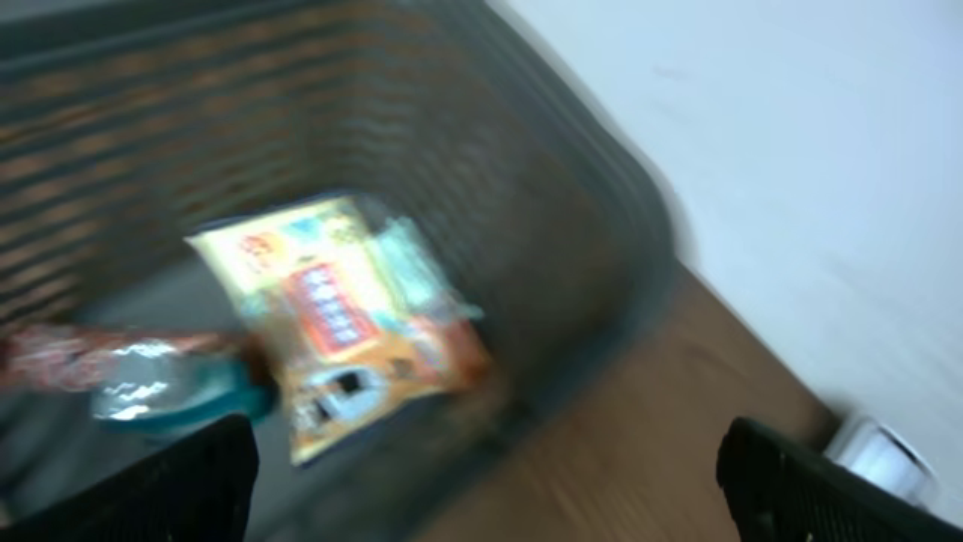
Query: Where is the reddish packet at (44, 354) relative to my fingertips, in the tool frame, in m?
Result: The TCP reaches the reddish packet at (44, 354) after a tool-frame translation of 0.319 m left, 0.136 m down and 0.217 m forward.
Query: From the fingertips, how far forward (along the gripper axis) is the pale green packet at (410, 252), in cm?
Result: The remaining forward travel before the fingers are even with the pale green packet at (410, 252) is 36.4 cm.
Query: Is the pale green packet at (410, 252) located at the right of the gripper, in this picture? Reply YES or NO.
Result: NO
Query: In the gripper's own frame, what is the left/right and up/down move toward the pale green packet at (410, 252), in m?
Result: The in-plane displacement from the gripper axis to the pale green packet at (410, 252) amounts to 0.073 m left and 0.120 m down.
